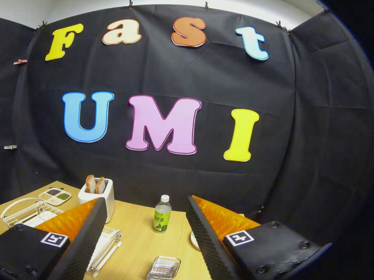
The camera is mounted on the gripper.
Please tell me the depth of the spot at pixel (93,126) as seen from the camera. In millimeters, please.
744
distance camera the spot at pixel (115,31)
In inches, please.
26.7
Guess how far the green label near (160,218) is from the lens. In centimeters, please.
53.8
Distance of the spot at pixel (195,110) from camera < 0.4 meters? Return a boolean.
false
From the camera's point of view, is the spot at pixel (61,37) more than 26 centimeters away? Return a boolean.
true
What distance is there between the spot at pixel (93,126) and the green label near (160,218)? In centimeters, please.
61.0
